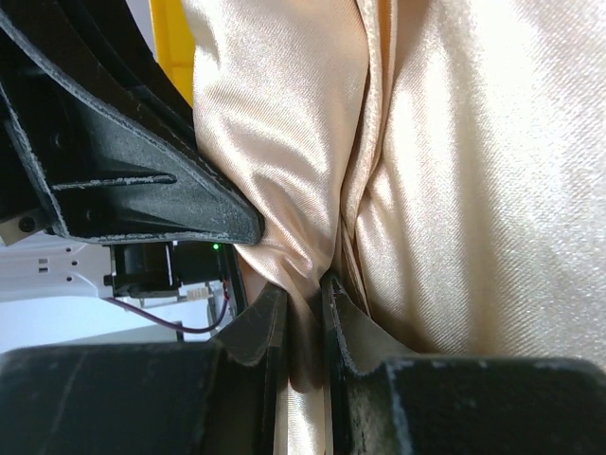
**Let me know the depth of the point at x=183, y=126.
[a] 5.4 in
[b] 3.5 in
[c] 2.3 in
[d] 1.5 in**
a

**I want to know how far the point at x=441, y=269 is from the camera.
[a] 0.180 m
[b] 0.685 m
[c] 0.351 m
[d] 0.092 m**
d

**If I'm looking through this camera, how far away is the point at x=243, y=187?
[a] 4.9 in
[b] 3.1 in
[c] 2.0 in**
a

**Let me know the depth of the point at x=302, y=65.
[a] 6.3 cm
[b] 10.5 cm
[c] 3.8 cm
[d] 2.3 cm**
b

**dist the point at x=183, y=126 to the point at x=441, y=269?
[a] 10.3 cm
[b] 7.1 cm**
a

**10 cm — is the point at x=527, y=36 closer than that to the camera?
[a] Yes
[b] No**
a

